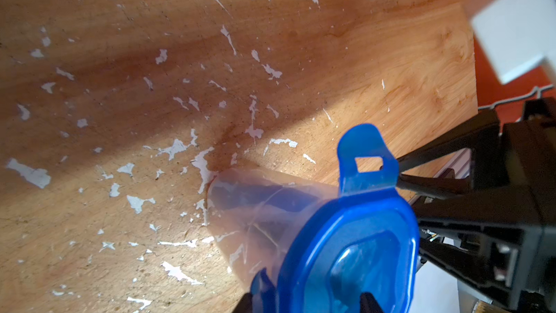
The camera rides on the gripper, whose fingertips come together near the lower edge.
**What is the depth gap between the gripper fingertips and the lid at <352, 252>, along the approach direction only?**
0.4 inches

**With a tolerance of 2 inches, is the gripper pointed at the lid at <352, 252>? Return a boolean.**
true

